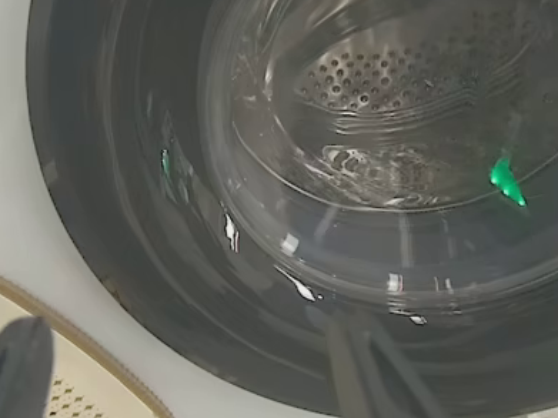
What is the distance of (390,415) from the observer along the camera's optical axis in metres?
0.087

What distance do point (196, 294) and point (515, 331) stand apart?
0.221 m

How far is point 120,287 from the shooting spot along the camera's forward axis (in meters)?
0.473

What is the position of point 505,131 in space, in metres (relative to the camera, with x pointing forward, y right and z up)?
(0.485, 0.149, 0.051)

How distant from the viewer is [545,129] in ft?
1.569

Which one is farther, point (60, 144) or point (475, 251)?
point (475, 251)

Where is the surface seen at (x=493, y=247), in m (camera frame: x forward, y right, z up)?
(0.522, 0.151, -0.028)

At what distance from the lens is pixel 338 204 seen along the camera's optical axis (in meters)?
0.529

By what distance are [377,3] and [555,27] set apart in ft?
0.345

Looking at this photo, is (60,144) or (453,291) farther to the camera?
(453,291)

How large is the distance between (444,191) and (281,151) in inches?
4.71

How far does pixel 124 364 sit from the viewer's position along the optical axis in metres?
0.580

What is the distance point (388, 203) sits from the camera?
0.528 metres

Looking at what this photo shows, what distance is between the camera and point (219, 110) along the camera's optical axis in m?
0.442

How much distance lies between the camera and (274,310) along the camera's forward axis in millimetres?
498

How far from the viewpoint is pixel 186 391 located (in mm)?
604

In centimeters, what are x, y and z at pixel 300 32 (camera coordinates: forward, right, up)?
(43.7, 1.2, 10.8)

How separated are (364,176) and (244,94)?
0.118 meters

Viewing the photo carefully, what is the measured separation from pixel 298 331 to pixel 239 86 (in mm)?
180

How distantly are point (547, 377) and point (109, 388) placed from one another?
1.088ft
